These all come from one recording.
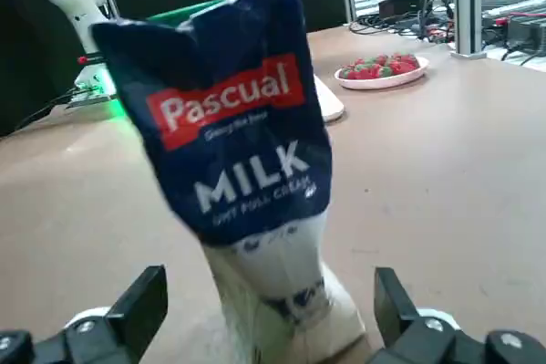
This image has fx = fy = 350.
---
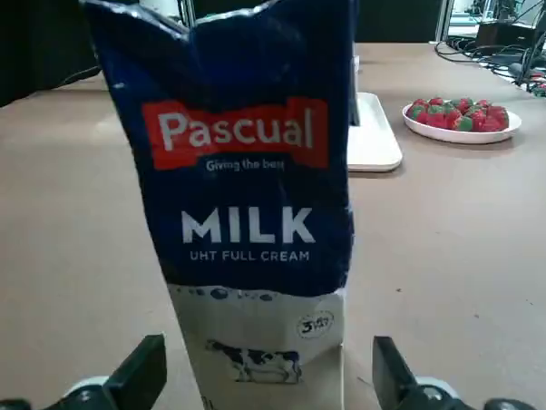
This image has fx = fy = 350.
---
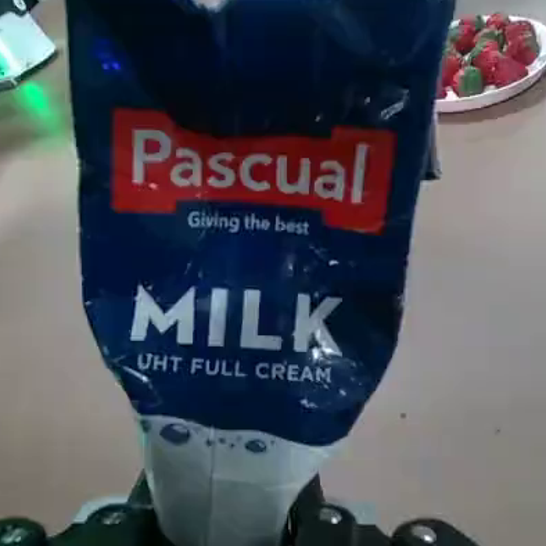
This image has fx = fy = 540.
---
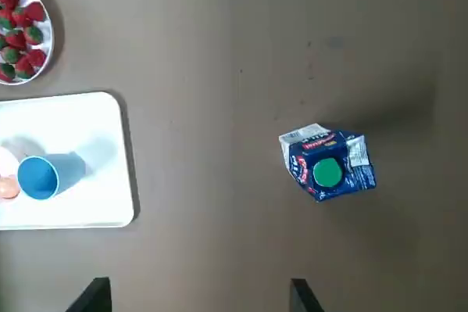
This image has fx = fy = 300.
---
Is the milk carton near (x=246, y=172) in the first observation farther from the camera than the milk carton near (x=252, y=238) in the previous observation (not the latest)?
Yes.
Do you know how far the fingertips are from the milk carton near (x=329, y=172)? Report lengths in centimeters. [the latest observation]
~25.8 centimetres.
